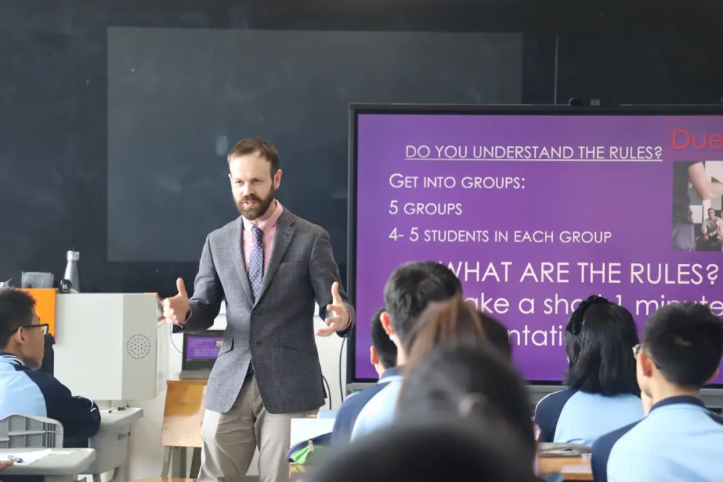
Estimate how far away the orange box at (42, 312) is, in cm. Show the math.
Edge pixels: (54, 288), (54, 338)
True size ≈ 26.5 cm
Size in the image = 338 − 288 = 50 px
Focal length ≈ 1700 px
Depth = focal length × true size / size in the image = 1700 × 26.5 / 50 = 901.0 cm
